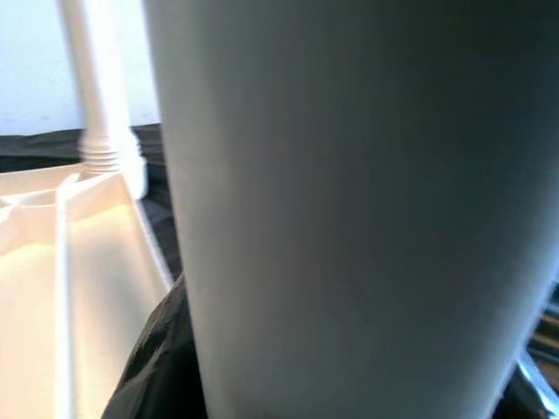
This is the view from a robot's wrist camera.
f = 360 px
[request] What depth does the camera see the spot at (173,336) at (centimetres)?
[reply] ~6.6 centimetres.
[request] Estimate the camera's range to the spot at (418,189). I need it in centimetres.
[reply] ~4.5 centimetres.
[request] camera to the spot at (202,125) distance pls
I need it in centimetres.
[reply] ~4.9 centimetres.
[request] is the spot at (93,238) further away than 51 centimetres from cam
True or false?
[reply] False.
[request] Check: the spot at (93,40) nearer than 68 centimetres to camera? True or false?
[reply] True.
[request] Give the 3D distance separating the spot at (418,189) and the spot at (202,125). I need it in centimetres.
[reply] ~3.0 centimetres.
